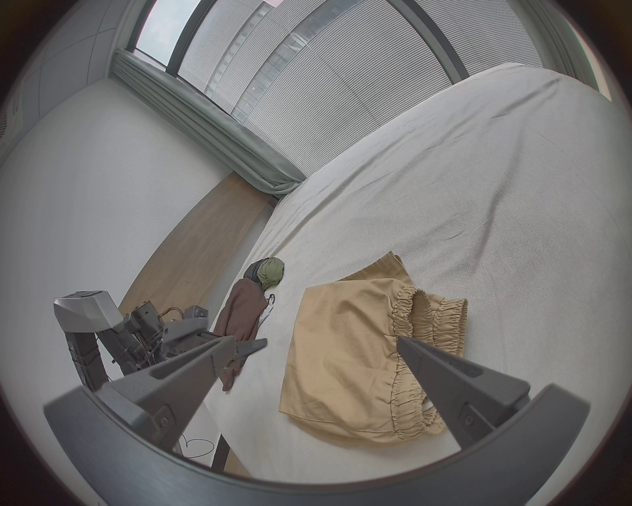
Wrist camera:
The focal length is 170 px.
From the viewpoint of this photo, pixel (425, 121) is 47.3 cm away.
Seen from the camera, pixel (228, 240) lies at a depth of 106.8 cm.
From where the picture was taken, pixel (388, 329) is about 18.6 cm away.
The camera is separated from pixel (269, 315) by 46.6 cm.
